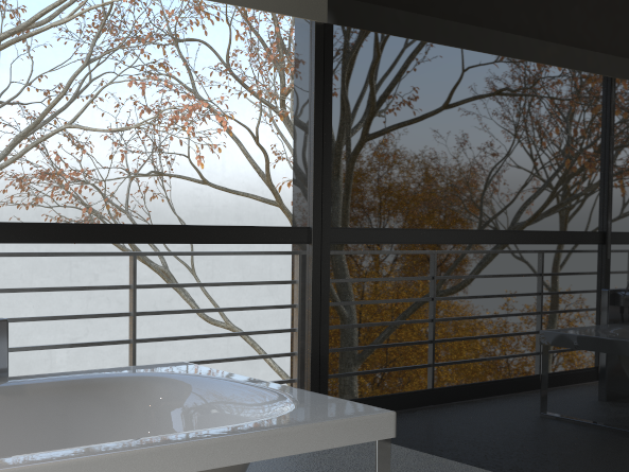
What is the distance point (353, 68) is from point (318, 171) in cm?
58

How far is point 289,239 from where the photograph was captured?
16.5 feet

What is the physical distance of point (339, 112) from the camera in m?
5.03

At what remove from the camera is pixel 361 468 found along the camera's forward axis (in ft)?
13.7

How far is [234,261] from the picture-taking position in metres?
6.77

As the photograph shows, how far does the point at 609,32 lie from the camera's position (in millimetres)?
3699

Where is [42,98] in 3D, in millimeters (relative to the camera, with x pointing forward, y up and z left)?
(5966, 860, 1698)

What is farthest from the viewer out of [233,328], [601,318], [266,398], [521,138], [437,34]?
[233,328]

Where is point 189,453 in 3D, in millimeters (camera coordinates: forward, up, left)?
(2480, -577, 332)

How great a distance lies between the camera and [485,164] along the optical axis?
4205mm

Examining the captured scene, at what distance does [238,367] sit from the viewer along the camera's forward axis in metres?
6.76

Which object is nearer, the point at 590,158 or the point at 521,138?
the point at 590,158

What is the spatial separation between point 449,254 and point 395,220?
408mm

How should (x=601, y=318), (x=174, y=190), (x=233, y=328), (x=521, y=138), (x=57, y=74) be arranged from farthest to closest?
1. (x=233, y=328)
2. (x=174, y=190)
3. (x=57, y=74)
4. (x=521, y=138)
5. (x=601, y=318)

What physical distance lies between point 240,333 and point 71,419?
17.0 feet

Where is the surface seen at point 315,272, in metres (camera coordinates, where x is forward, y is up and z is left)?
(5.13, -0.20, -0.01)

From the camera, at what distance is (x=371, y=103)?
4.82 m

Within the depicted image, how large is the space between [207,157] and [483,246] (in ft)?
9.60

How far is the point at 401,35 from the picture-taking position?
15.3ft

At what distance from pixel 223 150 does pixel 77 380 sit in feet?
11.3

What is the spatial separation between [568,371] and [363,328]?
1.30m

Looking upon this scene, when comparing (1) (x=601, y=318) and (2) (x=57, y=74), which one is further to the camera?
(2) (x=57, y=74)
